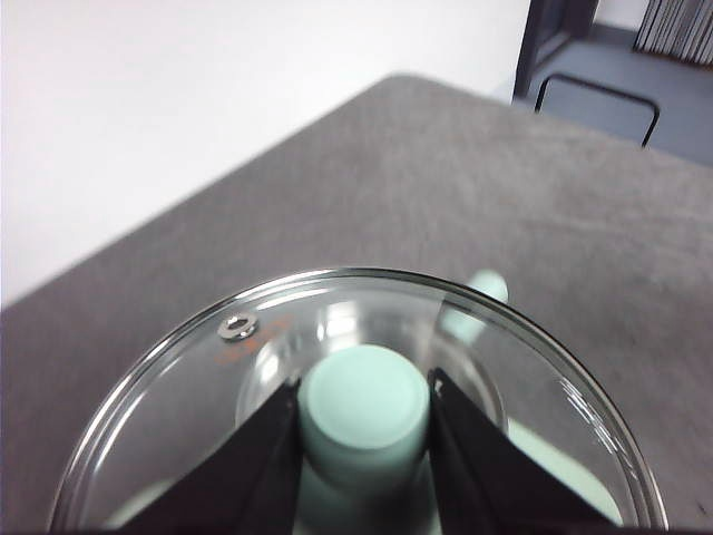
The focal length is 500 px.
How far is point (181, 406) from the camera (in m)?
0.163
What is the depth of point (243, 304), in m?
0.182
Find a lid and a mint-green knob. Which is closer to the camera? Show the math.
Lid: pixel (214, 370), depth ≈ 17.0 cm
Mint-green knob: pixel (364, 396), depth ≈ 10.9 cm
Compare the depths: 10.9 < 17.0
Closer to the camera: mint-green knob
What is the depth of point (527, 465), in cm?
7.9
